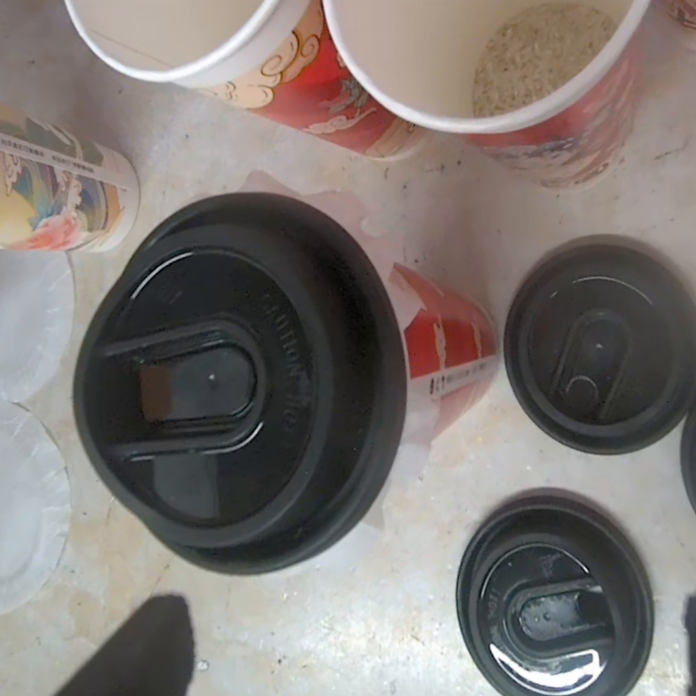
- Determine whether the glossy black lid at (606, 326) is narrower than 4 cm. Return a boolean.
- false
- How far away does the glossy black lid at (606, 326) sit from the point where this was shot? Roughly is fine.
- Around 12 in.
